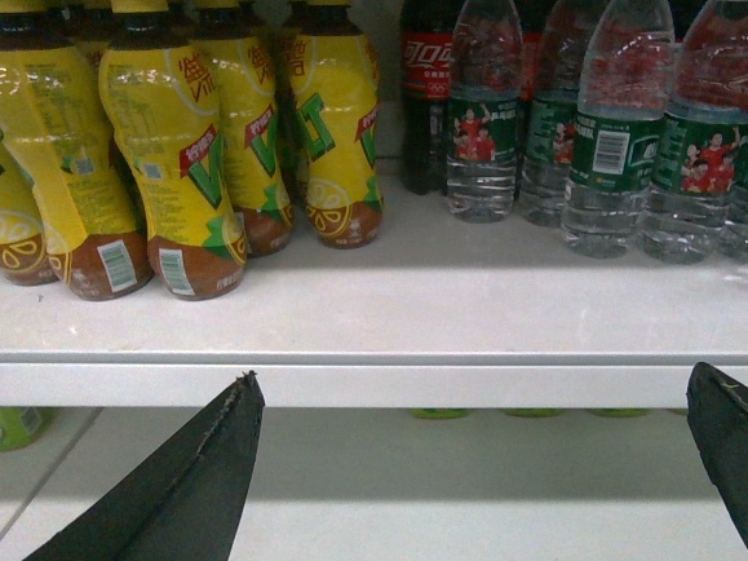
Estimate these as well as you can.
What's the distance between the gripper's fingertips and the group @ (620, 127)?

0.34 m.

